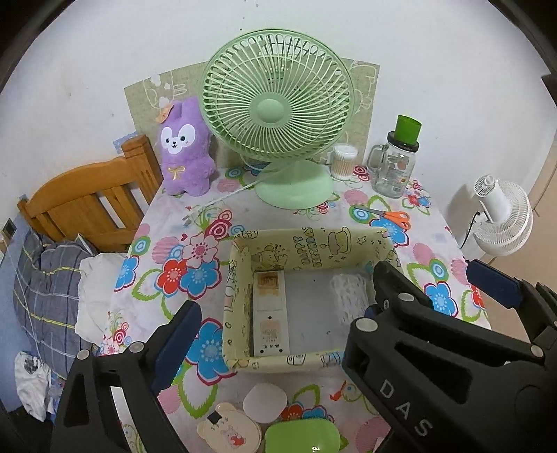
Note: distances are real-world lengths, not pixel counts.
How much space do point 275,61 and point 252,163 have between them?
34.7 centimetres

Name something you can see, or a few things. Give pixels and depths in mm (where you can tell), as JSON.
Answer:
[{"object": "yellow-green patterned box", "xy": [306, 244], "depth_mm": 269}, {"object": "cream bear-shaped case", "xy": [230, 430]}, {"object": "green desk fan", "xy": [279, 115], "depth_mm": 235}, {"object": "white round lid", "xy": [265, 402], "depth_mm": 204}, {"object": "white remote-like slab", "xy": [270, 314], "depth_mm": 265}, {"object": "green case", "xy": [301, 436]}]

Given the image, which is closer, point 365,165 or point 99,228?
point 365,165

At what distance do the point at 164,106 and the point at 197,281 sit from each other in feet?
1.35

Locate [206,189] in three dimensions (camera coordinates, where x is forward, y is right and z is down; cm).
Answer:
(46.1, -17.1, -12.5)

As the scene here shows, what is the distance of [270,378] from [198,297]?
162mm

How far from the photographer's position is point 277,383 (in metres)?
0.23

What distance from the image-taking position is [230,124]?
264 millimetres

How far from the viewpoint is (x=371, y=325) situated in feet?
0.20

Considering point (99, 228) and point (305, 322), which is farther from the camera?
point (99, 228)

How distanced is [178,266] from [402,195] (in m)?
0.51

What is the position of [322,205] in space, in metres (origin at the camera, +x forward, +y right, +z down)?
(0.429, 0.085, -0.079)

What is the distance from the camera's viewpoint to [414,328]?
63 millimetres

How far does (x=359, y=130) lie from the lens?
45.9 centimetres

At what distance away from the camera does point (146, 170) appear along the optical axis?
45.8 centimetres

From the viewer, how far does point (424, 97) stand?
0.36 meters

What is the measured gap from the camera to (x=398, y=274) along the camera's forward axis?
0.310ft
